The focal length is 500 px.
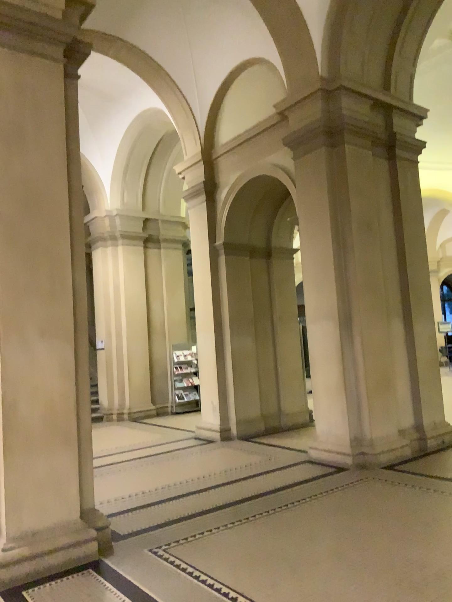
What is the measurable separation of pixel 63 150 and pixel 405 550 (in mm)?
3933

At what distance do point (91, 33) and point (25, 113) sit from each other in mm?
1065

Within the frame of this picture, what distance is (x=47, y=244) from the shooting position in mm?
3852

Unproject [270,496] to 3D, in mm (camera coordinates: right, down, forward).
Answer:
(442, 1951, 4840)

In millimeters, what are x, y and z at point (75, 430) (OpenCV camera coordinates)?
(-1178, 1071, 3943)

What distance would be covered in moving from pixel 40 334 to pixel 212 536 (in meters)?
2.06

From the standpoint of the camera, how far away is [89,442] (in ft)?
13.5

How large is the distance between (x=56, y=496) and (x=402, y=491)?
3.15m

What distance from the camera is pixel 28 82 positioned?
12.9 ft

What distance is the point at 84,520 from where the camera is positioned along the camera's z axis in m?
3.85

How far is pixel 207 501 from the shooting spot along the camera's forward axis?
4.79 m

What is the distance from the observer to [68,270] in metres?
3.93

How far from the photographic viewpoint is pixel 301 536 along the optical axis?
3.83 meters

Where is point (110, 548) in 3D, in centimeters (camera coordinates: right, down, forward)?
(-88, 195, 384)

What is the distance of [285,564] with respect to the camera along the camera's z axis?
3385 mm

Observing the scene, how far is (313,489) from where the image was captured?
16.3ft
